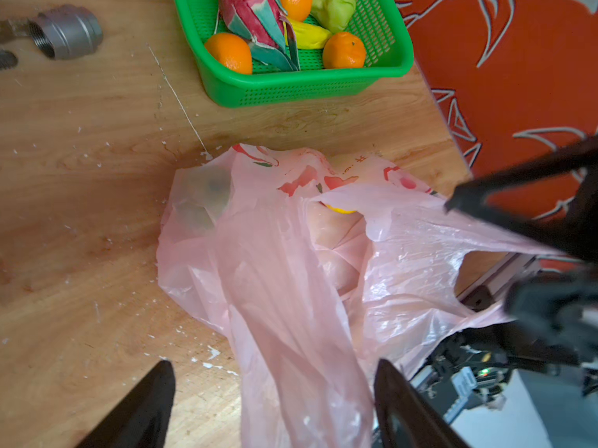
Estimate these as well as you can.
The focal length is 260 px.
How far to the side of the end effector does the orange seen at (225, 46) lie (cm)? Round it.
6 to the left

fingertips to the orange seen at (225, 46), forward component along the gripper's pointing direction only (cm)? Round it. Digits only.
34

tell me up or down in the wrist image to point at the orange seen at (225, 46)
up

